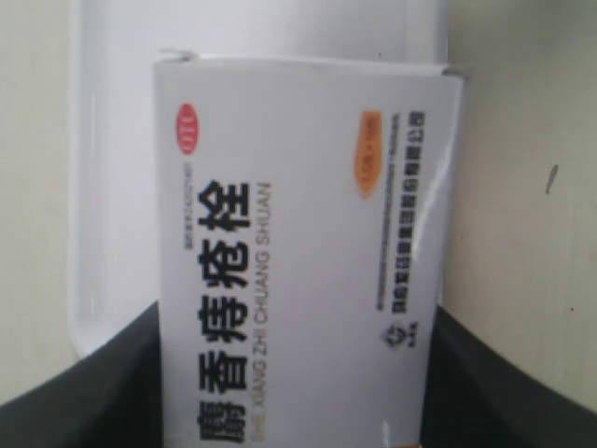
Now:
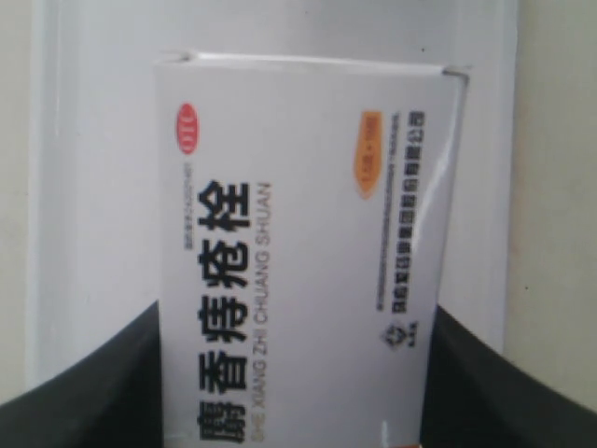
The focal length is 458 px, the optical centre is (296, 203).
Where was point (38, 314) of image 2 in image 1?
[79, 273]
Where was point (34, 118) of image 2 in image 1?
[72, 116]
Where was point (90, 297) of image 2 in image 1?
[120, 259]
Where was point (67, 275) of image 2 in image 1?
[102, 242]
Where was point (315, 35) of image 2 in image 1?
[296, 45]
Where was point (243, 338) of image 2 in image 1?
moved
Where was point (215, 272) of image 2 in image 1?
moved
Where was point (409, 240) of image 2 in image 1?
moved
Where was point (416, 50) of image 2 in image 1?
[374, 55]
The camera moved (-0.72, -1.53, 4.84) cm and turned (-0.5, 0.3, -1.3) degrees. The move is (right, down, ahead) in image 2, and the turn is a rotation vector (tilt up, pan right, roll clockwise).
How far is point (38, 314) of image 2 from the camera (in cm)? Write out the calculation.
Match in image 1: (79, 273)
Lens distortion: small
With the camera's turn undone = (79, 273) rotated by (0.5, -0.3, 1.3) degrees = (75, 264)
Parallax in y = 264 − 314 = -50 px
Pixels from centre = 264 − 203 = 61 px
Depth = (focal length × move down − pixels from centre × move ahead) / parallax = (458 × (-1.53) − 61 × 4.84) / (-50) = (-700.74 − 295.24) / (-50) = -995.98 / (-50) = 19.9 cm
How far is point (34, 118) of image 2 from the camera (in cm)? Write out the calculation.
Match in image 1: (72, 116)
Lens distortion: small
With the camera's turn undone = (72, 116) rotated by (0.5, -0.3, 1.3) degrees = (71, 107)
Parallax in x = 71 − 34 = 37 px
Pixels from centre = 71 − 296 = -225 px
Depth = (focal length × move right − pixels from centre × move ahead) / parallax = (458 × (-0.72) − (-225) × 4.84) / 37 = (-329.76 − (-1089)) / 37 = 759.24 / 37 = 20.5 cm
